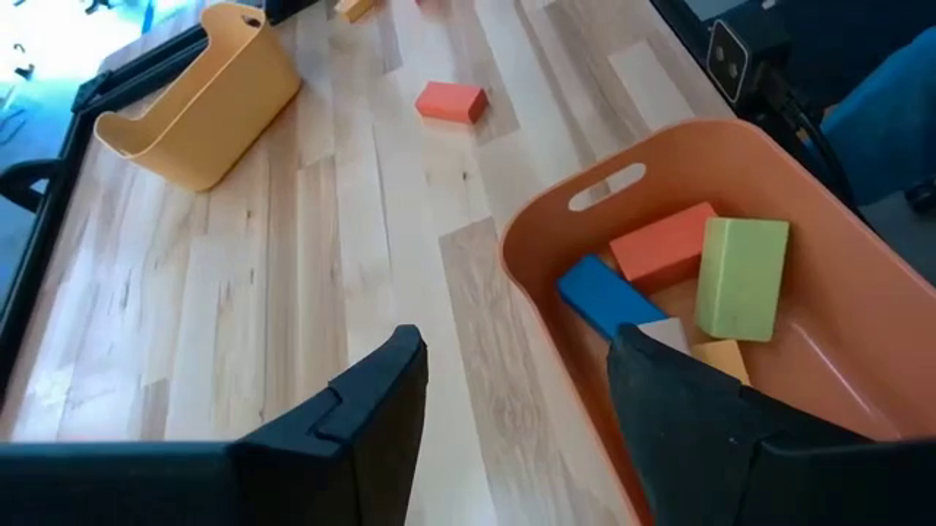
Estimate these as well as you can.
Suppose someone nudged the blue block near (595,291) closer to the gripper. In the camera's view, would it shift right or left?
Left.
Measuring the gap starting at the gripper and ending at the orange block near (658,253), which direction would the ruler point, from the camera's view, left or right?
Right.
